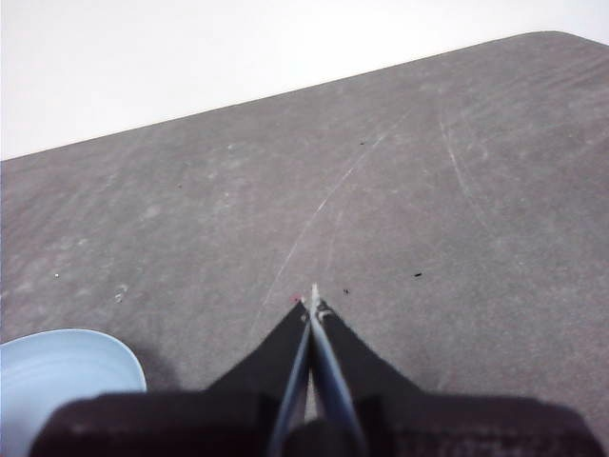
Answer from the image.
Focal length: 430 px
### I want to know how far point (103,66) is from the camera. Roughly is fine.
About 71 cm.

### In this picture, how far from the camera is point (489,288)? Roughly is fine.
About 28 cm.

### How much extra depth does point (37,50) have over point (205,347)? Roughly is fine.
About 39 cm.

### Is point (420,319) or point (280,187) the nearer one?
Point (420,319).

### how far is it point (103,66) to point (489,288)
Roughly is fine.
About 69 cm.

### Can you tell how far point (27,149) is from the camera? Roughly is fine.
About 77 cm.

